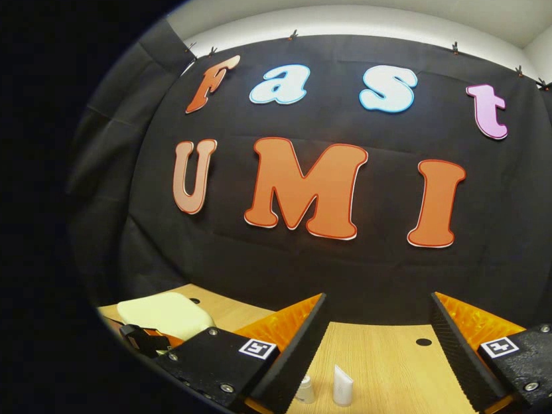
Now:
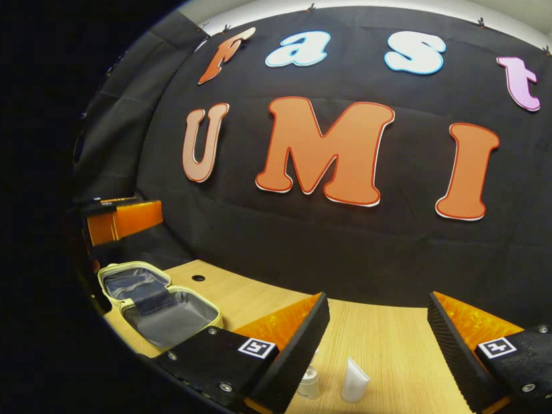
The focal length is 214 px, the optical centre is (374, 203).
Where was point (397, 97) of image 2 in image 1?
[370, 136]
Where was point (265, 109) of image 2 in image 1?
[250, 148]
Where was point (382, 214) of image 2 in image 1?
[359, 246]
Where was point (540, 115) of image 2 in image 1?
[507, 141]
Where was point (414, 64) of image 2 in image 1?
[386, 102]
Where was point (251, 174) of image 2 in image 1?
[240, 209]
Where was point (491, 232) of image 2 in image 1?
[462, 255]
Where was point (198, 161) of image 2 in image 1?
[189, 194]
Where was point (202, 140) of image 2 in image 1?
[192, 174]
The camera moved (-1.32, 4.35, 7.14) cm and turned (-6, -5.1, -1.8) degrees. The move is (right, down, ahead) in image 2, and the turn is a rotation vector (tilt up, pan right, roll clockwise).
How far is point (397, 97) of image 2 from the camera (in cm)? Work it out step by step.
Match in image 1: (370, 136)
Lens distortion: too large to triangulate
Estimated depth: about 52.8 cm
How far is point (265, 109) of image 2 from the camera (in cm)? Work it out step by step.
Match in image 1: (250, 148)
Lens distortion: too large to triangulate
Estimated depth: about 53.3 cm
